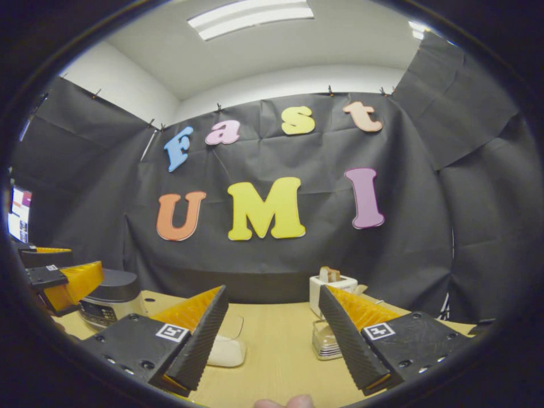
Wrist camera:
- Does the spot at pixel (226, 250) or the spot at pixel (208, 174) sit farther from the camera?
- The spot at pixel (208, 174).
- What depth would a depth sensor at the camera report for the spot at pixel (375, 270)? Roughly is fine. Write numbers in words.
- Six hundred ninety-nine millimetres.
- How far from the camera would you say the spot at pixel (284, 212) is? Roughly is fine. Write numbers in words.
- Eight hundred twenty-three millimetres.
